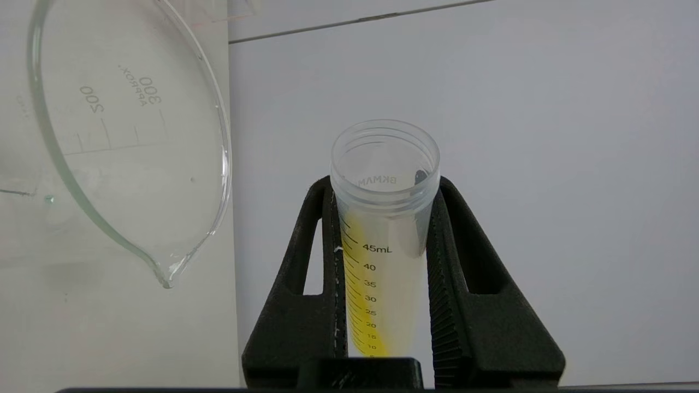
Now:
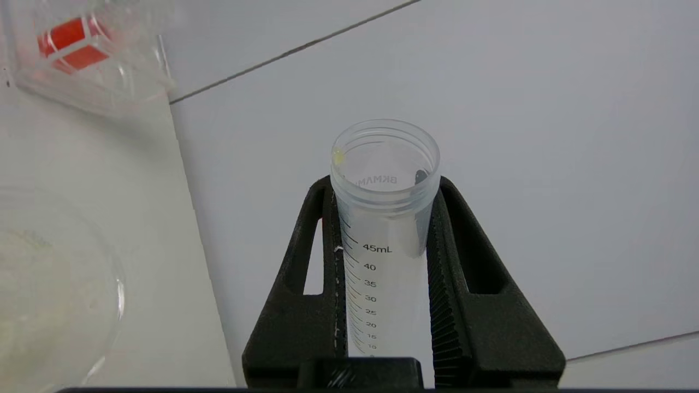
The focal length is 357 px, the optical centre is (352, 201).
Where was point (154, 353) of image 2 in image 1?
[176, 285]
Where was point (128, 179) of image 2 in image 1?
[182, 99]
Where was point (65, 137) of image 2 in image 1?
[139, 32]
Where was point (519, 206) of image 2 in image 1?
[568, 217]
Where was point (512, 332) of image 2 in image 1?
on the gripper
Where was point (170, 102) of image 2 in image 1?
[229, 42]
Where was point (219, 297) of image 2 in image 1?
[236, 250]
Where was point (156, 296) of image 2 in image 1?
[187, 226]
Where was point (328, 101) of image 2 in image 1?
[394, 75]
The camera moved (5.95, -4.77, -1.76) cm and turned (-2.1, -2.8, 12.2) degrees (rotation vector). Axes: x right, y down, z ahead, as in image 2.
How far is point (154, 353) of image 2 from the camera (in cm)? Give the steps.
Match in image 1: (176, 285)
Lens distortion: small
Corrected for the turn = (176, 285) rotated by (2.1, 2.8, -12.2) degrees = (218, 302)
Disparity in x = 218 - 154 = 64 px
Pixels from centre = 218 - 352 = -134 px
Depth = (focal length * move right - pixels from centre * move ahead) / disparity = (357 * 5.95 - (-134) * (-1.76)) / 64 = (2124.15 - 235.84) / 64 = 1888.31 / 64 = 29.5 cm
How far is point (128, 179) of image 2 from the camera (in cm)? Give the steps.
Match in image 1: (182, 99)
Lens distortion: small
Corrected for the turn = (182, 99) rotated by (2.1, 2.8, -12.2) degrees = (183, 123)
Disparity in y = 123 - 179 = -56 px
Pixels from centre = 123 - 201 = -78 px
Depth = (focal length * move down - pixels from centre * move ahead) / disparity = (357 * (-4.77) - (-78) * (-1.76)) / (-56) = (-1702.89 - 137.28) / (-56) = -1840.17 / (-56) = 32.9 cm
